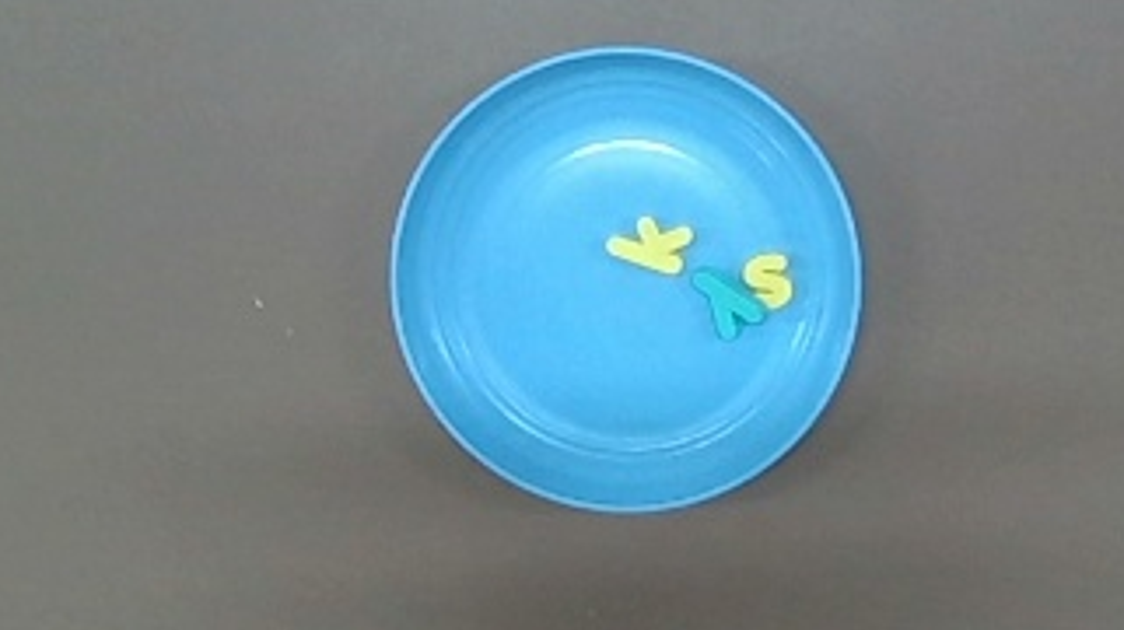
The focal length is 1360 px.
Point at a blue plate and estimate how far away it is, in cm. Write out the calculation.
Pixel: (516, 372)
Edge pixels: (460, 113), (794, 447)
Apparent span = √((794 − 460)² + (447 − 113)²) = 472 px
Physical span ≈ 19.9 cm
Depth = focal length × physical span ÷ apparent span = 1360 × 19.9 ÷ 472 = 57.3 cm
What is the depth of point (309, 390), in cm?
60.0
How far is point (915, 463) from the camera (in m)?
0.605
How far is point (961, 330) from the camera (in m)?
0.596
